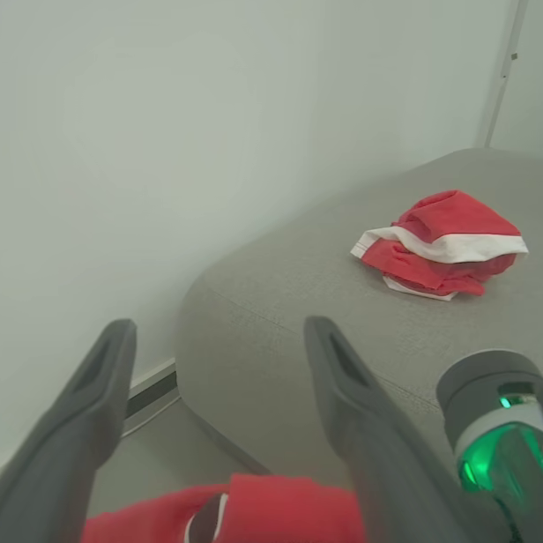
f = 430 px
Would the garment at column 452, row 242 make it through a 0.08 m-wide passage?
no
Estimate how far from the lens the garment at column 452, row 242 is. Report lengths in metres.
0.463
